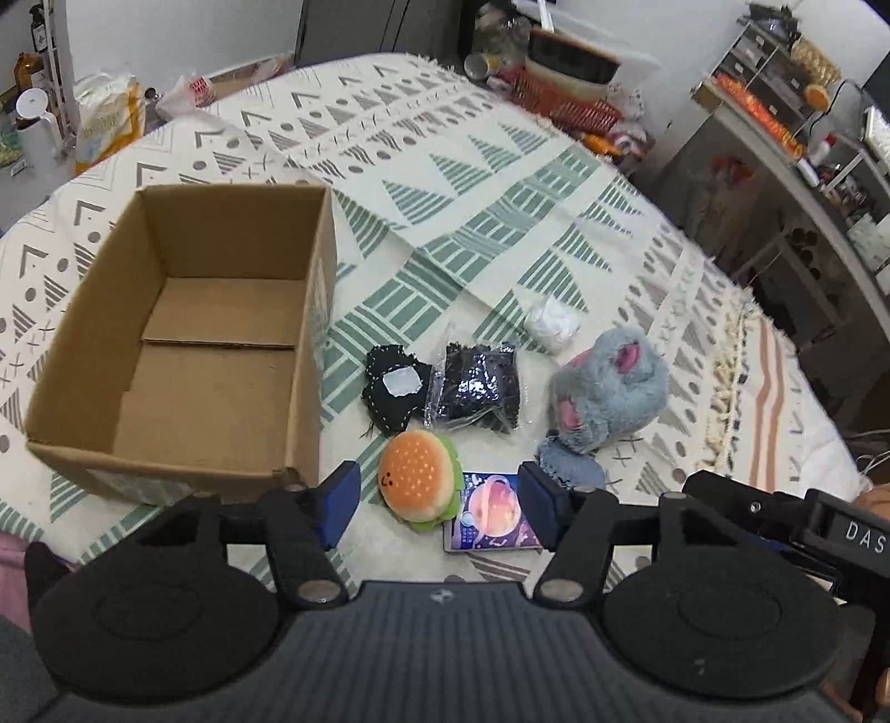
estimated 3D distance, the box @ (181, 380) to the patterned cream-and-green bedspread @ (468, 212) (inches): 12.6
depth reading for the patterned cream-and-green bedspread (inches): 16.4
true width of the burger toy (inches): 2.0
